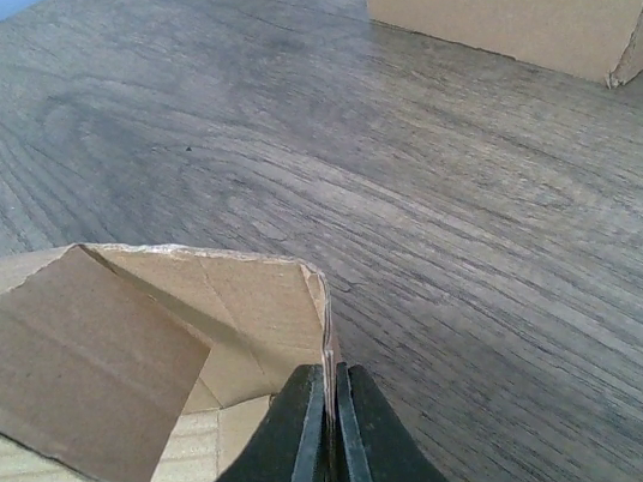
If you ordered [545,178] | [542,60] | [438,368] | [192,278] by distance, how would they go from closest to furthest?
[192,278] → [438,368] → [545,178] → [542,60]

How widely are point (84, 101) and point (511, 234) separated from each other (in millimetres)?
317

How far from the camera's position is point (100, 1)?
47.0 centimetres

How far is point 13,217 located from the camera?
0.280 meters

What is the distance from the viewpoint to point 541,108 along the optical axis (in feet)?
0.847

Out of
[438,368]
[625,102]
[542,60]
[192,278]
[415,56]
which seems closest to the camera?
[192,278]

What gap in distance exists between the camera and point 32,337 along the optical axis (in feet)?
0.292

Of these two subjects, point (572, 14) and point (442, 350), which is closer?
point (442, 350)

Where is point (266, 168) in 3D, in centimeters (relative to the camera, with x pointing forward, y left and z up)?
(26.7, 3.1, 4.2)

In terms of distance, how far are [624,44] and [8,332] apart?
0.948 ft

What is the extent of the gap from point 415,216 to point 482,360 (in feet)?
0.251

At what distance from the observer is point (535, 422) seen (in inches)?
6.42

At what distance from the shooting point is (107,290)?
0.348ft

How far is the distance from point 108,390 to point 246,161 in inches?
7.63

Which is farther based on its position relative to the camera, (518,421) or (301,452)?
(518,421)

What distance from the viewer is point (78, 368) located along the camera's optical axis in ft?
0.307

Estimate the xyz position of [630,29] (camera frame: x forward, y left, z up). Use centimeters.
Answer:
(23.1, -15.6, 10.7)

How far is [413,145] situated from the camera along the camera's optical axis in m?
0.258

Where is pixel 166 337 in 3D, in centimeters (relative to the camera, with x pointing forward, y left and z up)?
(11.5, 3.8, -2.3)

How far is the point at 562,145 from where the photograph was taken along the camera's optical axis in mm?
238

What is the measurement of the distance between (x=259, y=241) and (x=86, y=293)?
135 millimetres

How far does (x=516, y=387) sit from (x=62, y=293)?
151mm

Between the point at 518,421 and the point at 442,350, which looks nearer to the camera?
the point at 518,421
